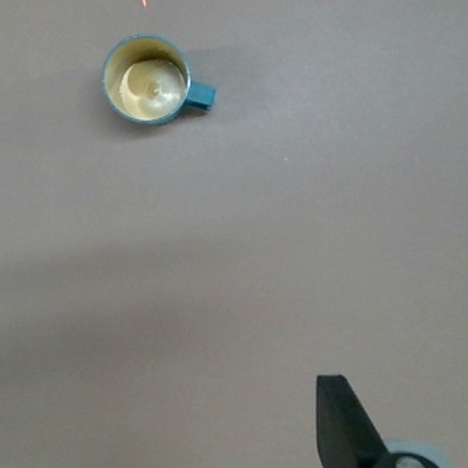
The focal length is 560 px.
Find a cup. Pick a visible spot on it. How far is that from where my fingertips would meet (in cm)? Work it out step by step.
Where the fingertips would meet: pixel (151, 387), depth: about 16.4 cm
Cup: pixel (147, 74), depth: about 60.8 cm
Ahead = object depth - fingertip depth = 60.8 - 16.4 = 44.4 cm
Right of the fingertips: about -3.3 cm
Down from the fingertips: about -17.6 cm
Straight-line distance = sqrt(ahead^2 + right^2 + down^2) = sqrt(44.4^2 + (-3.3)^2 + (-17.6)^2) = 47.9 cm
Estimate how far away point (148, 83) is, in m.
0.608
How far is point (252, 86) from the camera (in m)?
0.606
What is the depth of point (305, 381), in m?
0.617
